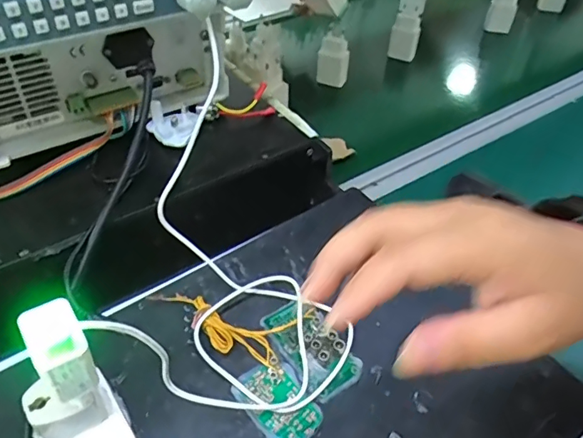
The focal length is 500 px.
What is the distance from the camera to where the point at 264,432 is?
1.172 feet

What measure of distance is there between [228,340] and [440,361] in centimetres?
23.3

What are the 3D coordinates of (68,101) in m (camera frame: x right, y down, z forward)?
(-0.181, -0.095, 0.405)

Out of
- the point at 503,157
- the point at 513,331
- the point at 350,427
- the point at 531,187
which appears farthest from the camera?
the point at 531,187

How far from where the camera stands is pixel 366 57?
1.207m

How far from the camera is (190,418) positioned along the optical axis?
14.39 inches

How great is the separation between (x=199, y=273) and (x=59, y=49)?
21.0cm

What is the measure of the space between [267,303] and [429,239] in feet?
0.868

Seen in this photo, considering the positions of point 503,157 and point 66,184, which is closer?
point 66,184

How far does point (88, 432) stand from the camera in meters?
0.322

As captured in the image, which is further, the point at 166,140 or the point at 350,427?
the point at 166,140

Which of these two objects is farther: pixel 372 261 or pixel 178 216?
pixel 178 216

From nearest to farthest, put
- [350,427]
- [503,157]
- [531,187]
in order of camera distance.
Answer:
[350,427] < [503,157] < [531,187]

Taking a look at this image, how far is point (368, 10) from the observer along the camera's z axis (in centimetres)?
104.8

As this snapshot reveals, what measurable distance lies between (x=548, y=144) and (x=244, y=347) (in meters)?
0.507

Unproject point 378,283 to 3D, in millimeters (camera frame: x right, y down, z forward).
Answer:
(34, 25, 194)

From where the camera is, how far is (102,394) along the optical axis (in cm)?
33.7

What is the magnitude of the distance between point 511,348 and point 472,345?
1.4 cm

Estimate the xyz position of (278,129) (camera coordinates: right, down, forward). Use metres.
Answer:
(-0.012, -0.082, 0.462)

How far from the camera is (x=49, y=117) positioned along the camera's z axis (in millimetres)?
406

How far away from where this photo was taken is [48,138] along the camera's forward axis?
0.415m

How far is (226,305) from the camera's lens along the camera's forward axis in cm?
43.4

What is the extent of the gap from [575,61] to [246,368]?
1.212 metres
